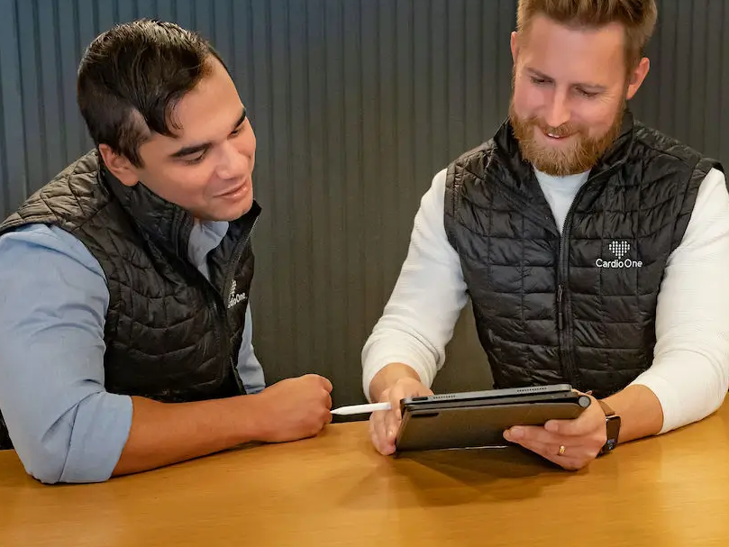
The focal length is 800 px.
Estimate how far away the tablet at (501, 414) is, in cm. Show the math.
Edges: (399, 424), (587, 408)
Physical size ≈ 24.3 cm
Size in the image = √((587 - 399)² + (424 - 408)²) = 189 px
Distance from the camera = focal length · physical size / size in the image = 800 · 24.3 / 189 = 102.9 cm
